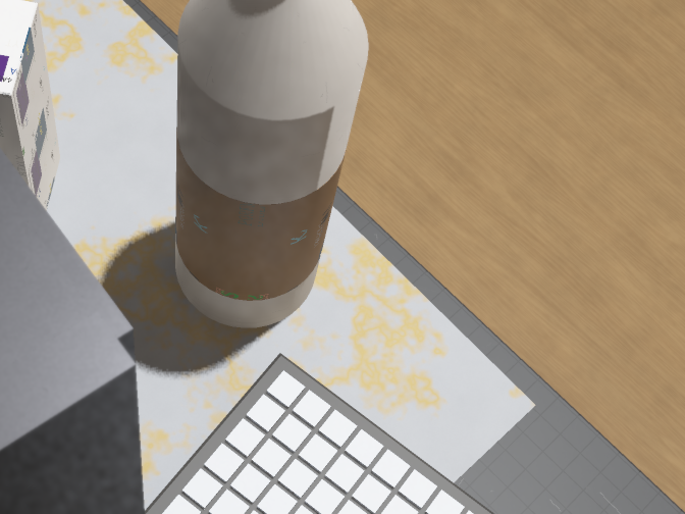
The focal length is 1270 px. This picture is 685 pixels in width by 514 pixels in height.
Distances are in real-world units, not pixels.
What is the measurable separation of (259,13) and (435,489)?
1.030ft

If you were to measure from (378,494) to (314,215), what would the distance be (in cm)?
16.6

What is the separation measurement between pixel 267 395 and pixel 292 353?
0.04 metres

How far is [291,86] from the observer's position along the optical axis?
0.56m

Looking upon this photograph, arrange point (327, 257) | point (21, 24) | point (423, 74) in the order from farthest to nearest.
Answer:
point (423, 74) > point (327, 257) > point (21, 24)

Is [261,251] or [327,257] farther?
[327,257]

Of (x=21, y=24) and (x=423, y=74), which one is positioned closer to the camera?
(x=21, y=24)

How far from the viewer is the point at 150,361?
75.3cm

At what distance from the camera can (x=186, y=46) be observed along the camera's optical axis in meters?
0.57

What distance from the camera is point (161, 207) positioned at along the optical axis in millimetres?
800

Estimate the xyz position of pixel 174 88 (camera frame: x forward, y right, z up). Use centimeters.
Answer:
(84.1, -11.1, 11.2)

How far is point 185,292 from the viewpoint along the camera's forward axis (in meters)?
0.77

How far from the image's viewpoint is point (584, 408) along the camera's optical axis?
1.68m

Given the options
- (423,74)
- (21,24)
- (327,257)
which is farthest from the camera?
(423,74)

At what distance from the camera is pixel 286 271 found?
71.2 centimetres

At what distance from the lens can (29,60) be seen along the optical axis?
0.67 metres

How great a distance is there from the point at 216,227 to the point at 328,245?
0.15 metres

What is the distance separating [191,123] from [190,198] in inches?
2.77

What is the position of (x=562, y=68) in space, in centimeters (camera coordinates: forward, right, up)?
(192.5, 33.3, 28.5)

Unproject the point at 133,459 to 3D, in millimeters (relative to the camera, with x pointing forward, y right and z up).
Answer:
(266, -44, -43)

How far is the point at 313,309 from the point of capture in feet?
2.56

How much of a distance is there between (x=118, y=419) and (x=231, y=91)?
0.34 metres

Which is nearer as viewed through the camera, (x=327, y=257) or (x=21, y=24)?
(x=21, y=24)
